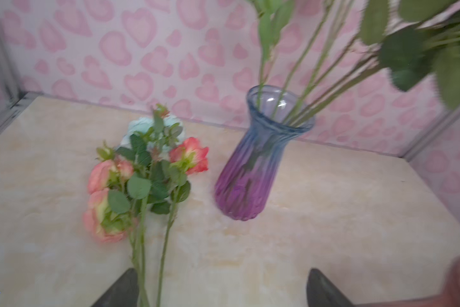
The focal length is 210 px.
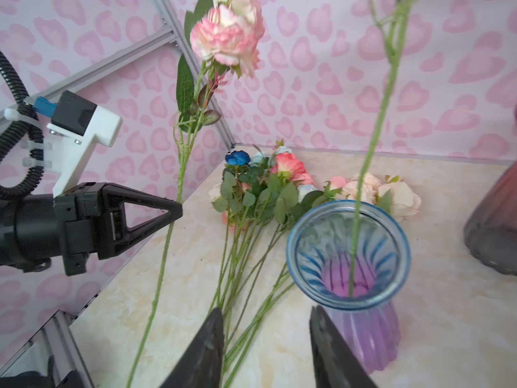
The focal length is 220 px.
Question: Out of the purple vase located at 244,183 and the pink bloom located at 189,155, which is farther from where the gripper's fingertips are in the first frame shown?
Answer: the pink bloom

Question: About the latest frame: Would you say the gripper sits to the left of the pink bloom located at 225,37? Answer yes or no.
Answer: no

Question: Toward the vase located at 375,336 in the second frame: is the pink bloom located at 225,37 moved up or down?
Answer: down

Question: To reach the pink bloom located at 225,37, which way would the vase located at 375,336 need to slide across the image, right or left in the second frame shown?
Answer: left

